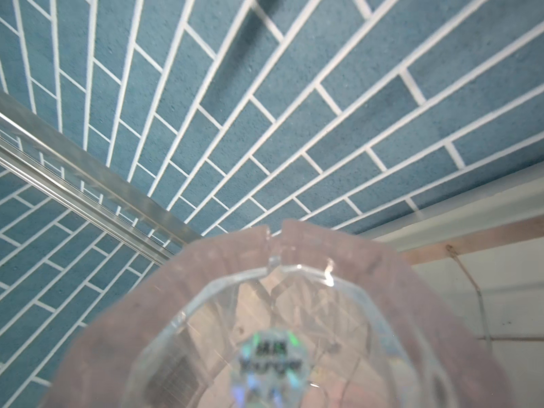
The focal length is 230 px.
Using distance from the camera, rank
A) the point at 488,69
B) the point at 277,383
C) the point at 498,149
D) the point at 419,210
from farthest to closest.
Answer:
the point at 419,210 > the point at 498,149 > the point at 488,69 > the point at 277,383

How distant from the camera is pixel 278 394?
6.1 cm

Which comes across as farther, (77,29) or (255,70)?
(77,29)

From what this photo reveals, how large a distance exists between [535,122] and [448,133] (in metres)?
0.062

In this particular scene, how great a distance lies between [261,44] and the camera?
222 mm

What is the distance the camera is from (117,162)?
43.9 centimetres

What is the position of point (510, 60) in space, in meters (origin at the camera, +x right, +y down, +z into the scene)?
(0.180, -0.101, 0.160)

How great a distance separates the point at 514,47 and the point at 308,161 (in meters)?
0.194

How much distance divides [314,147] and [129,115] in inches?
10.54

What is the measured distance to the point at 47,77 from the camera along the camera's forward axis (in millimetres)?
359

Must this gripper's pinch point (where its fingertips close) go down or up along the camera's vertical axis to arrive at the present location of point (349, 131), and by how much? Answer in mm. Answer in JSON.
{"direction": "up", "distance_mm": 127}

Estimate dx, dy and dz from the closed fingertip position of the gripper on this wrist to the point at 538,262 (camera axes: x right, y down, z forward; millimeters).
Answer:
(171, -18, 44)

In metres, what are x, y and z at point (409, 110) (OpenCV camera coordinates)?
(0.130, -0.082, 0.208)

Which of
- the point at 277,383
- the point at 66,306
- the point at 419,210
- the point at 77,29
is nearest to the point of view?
the point at 277,383

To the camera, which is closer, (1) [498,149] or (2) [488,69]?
(2) [488,69]

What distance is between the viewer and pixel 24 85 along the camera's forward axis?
0.389 m

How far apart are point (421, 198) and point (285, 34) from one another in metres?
0.221

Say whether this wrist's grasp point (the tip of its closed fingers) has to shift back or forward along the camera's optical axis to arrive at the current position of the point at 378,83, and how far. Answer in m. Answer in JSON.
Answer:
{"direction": "forward", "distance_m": 0.112}

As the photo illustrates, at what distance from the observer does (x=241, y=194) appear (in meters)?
0.375

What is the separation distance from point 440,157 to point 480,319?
0.484ft

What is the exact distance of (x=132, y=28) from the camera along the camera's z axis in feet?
0.861

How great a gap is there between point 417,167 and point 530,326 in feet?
0.519

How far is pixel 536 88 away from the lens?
6.41 inches

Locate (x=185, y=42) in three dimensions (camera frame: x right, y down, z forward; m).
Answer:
(-0.085, -0.153, 0.249)

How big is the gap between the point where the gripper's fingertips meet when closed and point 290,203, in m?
0.262

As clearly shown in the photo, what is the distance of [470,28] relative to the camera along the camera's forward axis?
0.521ft

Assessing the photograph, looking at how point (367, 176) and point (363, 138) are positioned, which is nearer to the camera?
point (363, 138)
